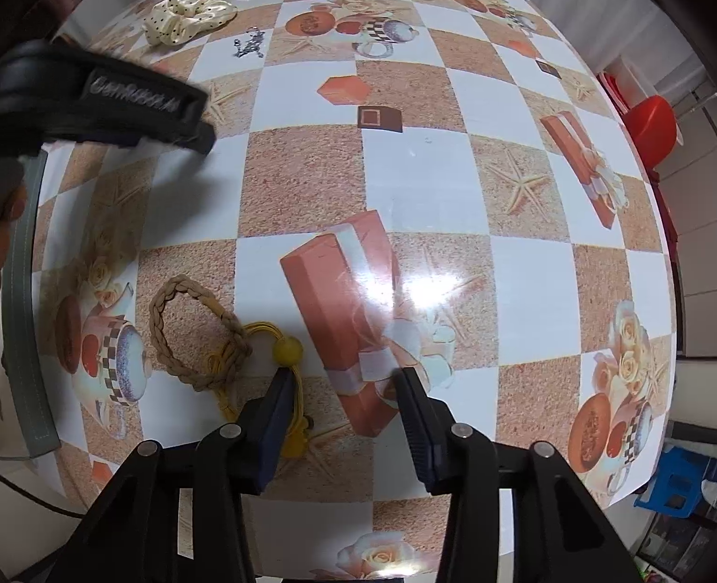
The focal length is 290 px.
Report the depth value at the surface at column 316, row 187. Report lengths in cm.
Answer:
Approximately 13.8 centimetres
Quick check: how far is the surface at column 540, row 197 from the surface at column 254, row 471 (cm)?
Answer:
Approximately 19.3 centimetres
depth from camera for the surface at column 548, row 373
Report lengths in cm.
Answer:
Approximately 13.0 centimetres
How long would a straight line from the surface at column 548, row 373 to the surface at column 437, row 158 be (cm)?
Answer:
Approximately 13.3 centimetres
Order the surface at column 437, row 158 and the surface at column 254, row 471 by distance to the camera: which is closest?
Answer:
The surface at column 254, row 471
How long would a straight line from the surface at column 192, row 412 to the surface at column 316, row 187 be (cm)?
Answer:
Approximately 13.1 centimetres
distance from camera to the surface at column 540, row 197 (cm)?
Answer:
Approximately 14.4 centimetres
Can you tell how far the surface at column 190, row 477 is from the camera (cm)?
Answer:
Approximately 5.8 centimetres
